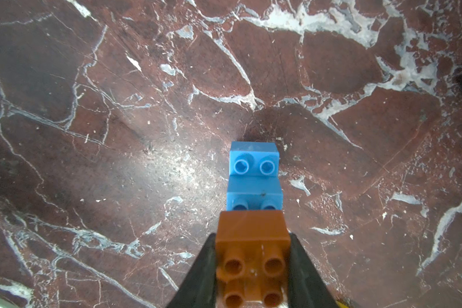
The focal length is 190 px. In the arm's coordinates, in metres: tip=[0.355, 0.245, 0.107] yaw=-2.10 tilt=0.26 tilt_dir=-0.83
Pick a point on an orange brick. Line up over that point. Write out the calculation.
Orange brick: pixel (252, 237)
Spot straight below the gripper: (252, 243)
Error right in the picture ~ -0.001 m
Error up in the picture ~ 0.013 m
Picture right, in the arm's axes = (cos(yaw), sin(yaw)) = (cos(-2.10), sin(-2.10)) = (-0.505, -0.863)
Picture up, in the arm's axes = (-sin(yaw), cos(yaw)) = (0.863, -0.505)
Move = error right * picture right + error up * picture up = -0.001 * (-0.505, -0.863) + 0.013 * (0.863, -0.505) = (0.012, -0.006) m
Target = tip + move = (0.355, 0.245) + (0.012, -0.006) = (0.367, 0.239) m
Distance to move = sqrt(0.012**2 + (-0.006)**2) = 0.013 m
Lined up to begin with (within 0.02 m)? 0.013 < 0.02, so yes
